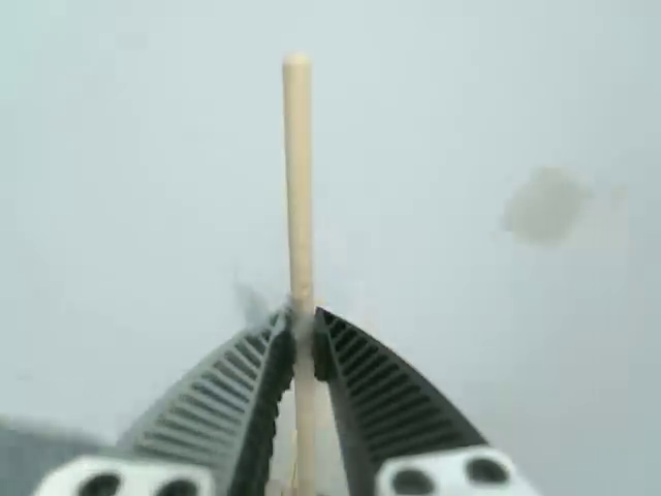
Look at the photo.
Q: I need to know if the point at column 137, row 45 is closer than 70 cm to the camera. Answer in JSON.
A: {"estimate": true}
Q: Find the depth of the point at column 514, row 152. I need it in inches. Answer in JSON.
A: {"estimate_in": 15.2}
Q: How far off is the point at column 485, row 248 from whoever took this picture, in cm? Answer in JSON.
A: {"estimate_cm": 41.5}
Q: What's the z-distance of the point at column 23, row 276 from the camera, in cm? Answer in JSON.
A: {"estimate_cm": 39.1}
